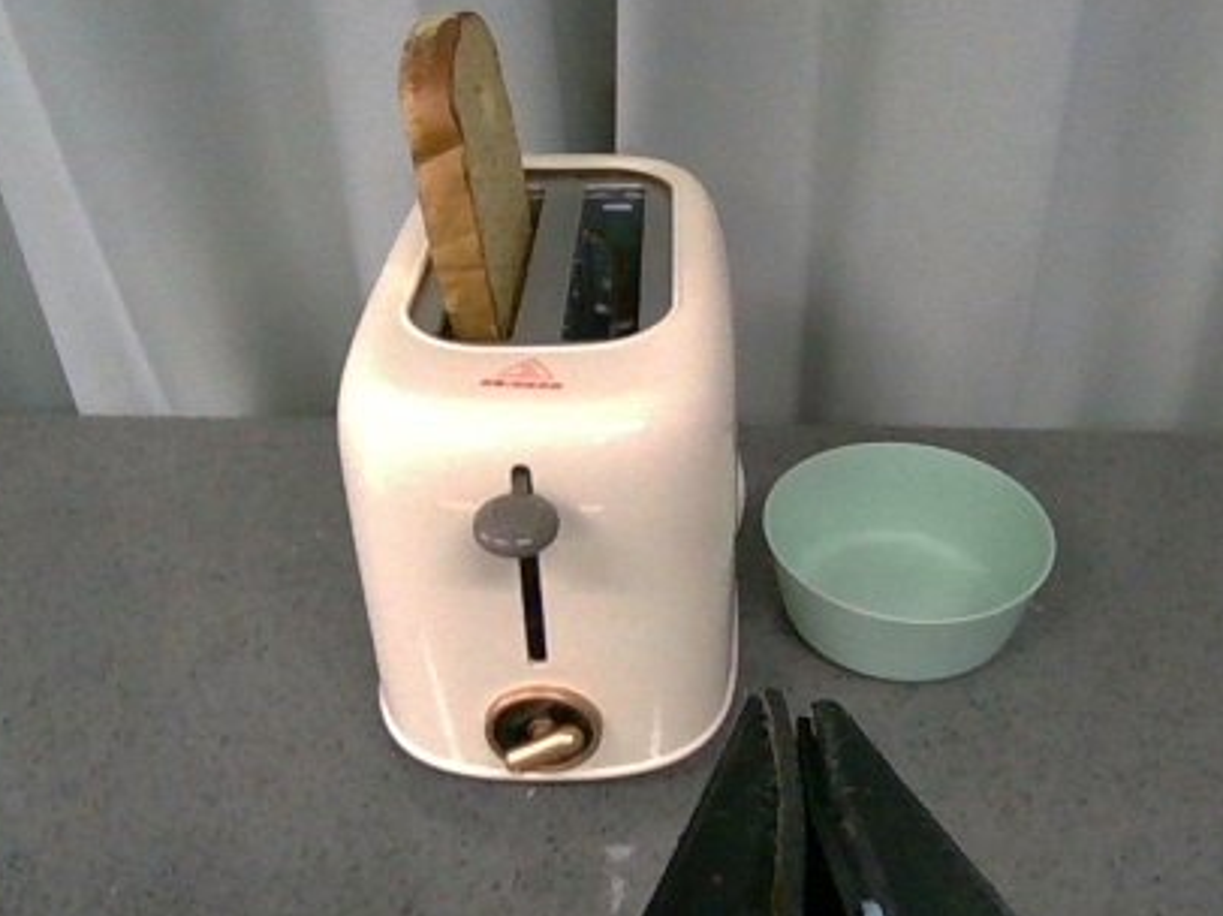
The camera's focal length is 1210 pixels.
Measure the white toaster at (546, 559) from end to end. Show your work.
Real size ≈ 17.7 cm
Edges: (527, 270), (562, 778)
Size in pixels = √((562 − 527)² + (778 − 270)²) = 509 px
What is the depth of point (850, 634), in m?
0.464
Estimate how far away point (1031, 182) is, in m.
0.556
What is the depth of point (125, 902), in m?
0.396
